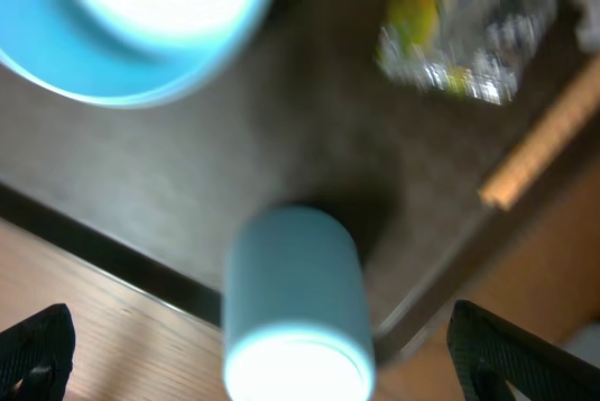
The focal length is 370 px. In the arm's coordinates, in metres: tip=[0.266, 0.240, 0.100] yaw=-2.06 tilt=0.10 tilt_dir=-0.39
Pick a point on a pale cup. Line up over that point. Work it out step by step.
Pale cup: pixel (294, 293)
Spot straight below the gripper: (266, 200)
Error right in the image: about 0.012 m
Error up in the image: about -0.016 m
Image right, in the arm's axes = (cos(yaw), sin(yaw)) = (cos(-2.06), sin(-2.06)) = (-0.470, -0.883)
Image up, in the arm's axes = (-sin(yaw), cos(yaw)) = (0.883, -0.470)
Move = error right * image right + error up * image up = 0.012 * (-0.470, -0.883) + (-0.016) * (0.883, -0.470) = (-0.020, -0.003) m
Target = tip + move = (0.266, 0.240) + (-0.020, -0.003) = (0.246, 0.237) m
Length of the move = sqrt((-0.020)^2 + (-0.003)^2) = 0.02022 m
Lined up before moving (within 0.02 m)? 0.02022 >= 0.02, so no
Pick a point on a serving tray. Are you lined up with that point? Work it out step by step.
Serving tray: pixel (188, 169)
Spot straight below the gripper: (266, 200)
Error right in the image: about -0.041 m
Error up in the image: about 0.018 m
Image right, in the arm's axes = (cos(yaw), sin(yaw)) = (cos(-2.06), sin(-2.06)) = (-0.470, -0.883)
Image up, in the arm's axes = (-sin(yaw), cos(yaw)) = (0.883, -0.470)
Move = error right * image right + error up * image up = -0.041 * (-0.470, -0.883) + 0.018 * (0.883, -0.470) = (0.035, 0.028) m
Target = tip + move = (0.266, 0.240) + (0.035, 0.028) = (0.301, 0.268) m
Length of the move = sqrt(0.035^2 + 0.028^2) = 0.045 m
Lined up (within 0.02 m)? 0.045 >= 0.02, so no
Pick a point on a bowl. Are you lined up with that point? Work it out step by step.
Bowl: pixel (121, 45)
Spot straight below the gripper: (266, 200)
Error right in the image: about -0.069 m
Error up in the image: about 0.078 m
Image right, in the arm's axes = (cos(yaw), sin(yaw)) = (cos(-2.06), sin(-2.06)) = (-0.470, -0.883)
Image up, in the arm's axes = (-sin(yaw), cos(yaw)) = (0.883, -0.470)
Move = error right * image right + error up * image up = -0.069 * (-0.470, -0.883) + 0.078 * (0.883, -0.470) = (0.101, 0.024) m
Target = tip + move = (0.266, 0.240) + (0.101, 0.024) = (0.367, 0.264) m
Length of the move = sqrt(0.101^2 + 0.024^2) = 0.104 m
Lined up (within 0.02 m)? 0.104 >= 0.02, so no
